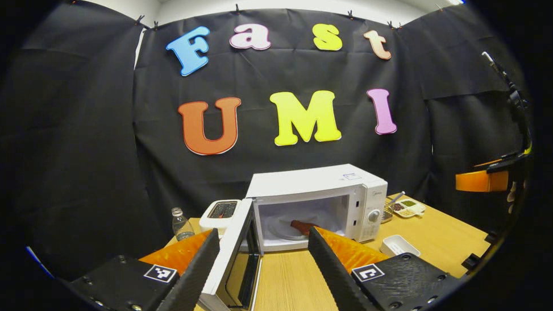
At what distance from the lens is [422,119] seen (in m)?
0.849

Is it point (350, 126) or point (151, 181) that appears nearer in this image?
point (151, 181)

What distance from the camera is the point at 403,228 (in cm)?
49.3

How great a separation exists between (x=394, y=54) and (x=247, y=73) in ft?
3.131

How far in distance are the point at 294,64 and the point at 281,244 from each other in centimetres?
90.6

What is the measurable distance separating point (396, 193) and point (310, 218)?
66.8cm

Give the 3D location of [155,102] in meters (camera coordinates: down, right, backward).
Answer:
(-0.295, -0.590, -0.710)

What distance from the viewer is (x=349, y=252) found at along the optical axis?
9.7cm

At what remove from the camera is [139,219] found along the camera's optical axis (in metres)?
0.637

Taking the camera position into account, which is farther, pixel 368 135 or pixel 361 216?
pixel 368 135

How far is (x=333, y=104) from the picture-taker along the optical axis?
0.871 metres

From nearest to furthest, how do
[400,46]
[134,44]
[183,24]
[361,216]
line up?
[361,216] → [134,44] → [183,24] → [400,46]

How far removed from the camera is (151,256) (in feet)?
0.255

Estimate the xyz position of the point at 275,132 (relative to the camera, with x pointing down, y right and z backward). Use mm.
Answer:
(-121, -5, -845)

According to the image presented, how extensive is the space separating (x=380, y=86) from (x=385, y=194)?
0.778 m

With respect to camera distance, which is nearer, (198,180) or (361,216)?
(361,216)

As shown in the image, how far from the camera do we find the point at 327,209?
2.094 feet

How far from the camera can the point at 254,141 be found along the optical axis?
831 millimetres

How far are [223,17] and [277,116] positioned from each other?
772mm

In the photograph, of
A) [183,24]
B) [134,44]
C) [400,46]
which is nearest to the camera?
[134,44]

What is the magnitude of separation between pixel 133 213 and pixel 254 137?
72.7cm

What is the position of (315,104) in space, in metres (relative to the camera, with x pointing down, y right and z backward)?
(-0.289, 0.196, -0.862)

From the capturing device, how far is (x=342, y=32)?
83.0cm
